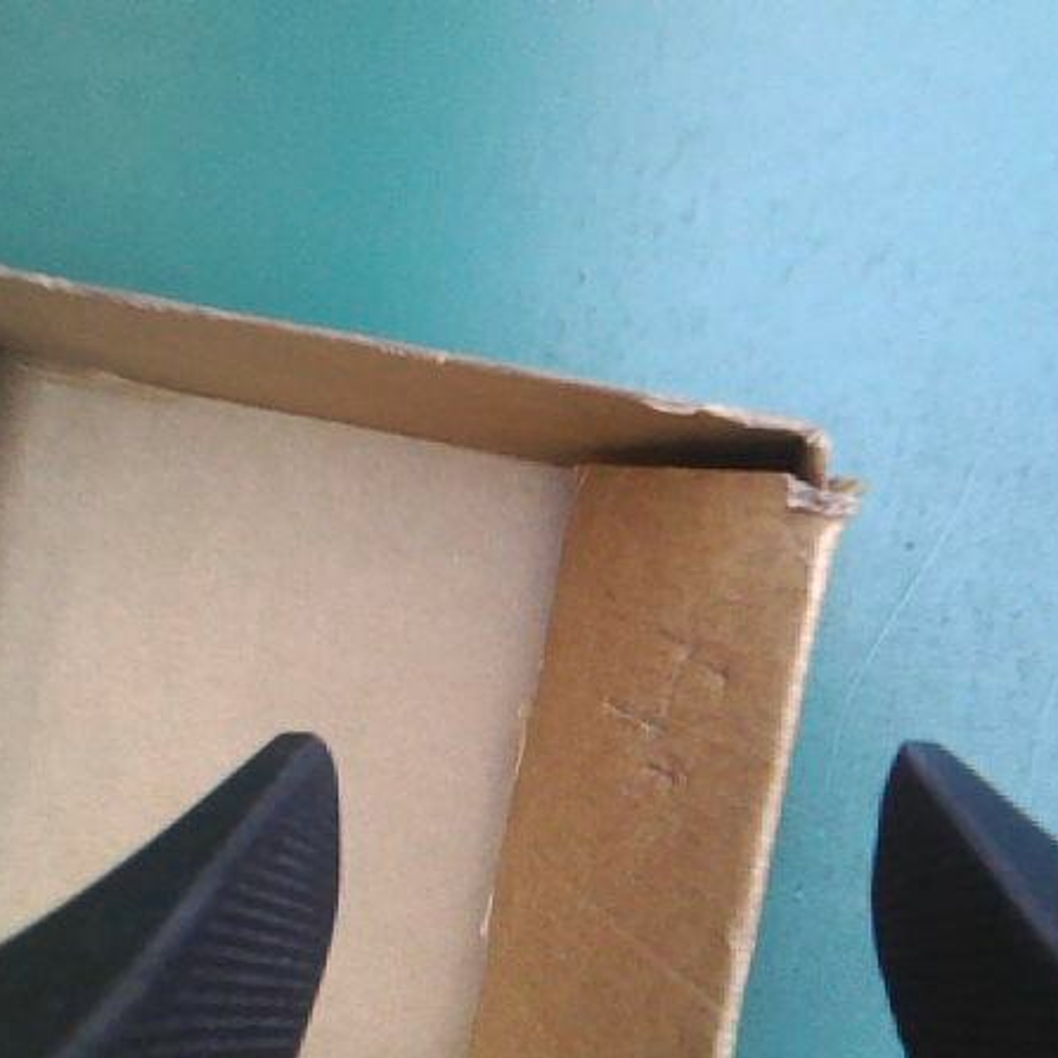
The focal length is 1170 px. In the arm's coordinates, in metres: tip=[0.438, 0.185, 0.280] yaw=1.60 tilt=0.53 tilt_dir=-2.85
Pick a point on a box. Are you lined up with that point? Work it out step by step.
Box: pixel (214, 531)
Spot straight below the gripper: (698, 740)
Offset right in the image ≈ -0.129 m
Offset up in the image ≈ 0.053 m
Image right, in the arm's axes = (cos(yaw), sin(yaw)) = (cos(1.60), sin(1.60)) = (-0.029, 1.000)
Image up, in the arm's axes = (-sin(yaw), cos(yaw)) = (-1.000, -0.029)
Move = offset right × image right + offset up × image up = -0.129 × (-0.029, 1.000) + 0.053 × (-1.000, -0.029) = (-0.049, -0.131) m
Target = tip + move = (0.438, 0.185) + (-0.049, -0.131) = (0.389, 0.054) m
Distance to move = √((-0.049)² + (-0.131)²) = 0.140 m
Lined up (within 0.02 m)? 0.140 ≥ 0.02, so no
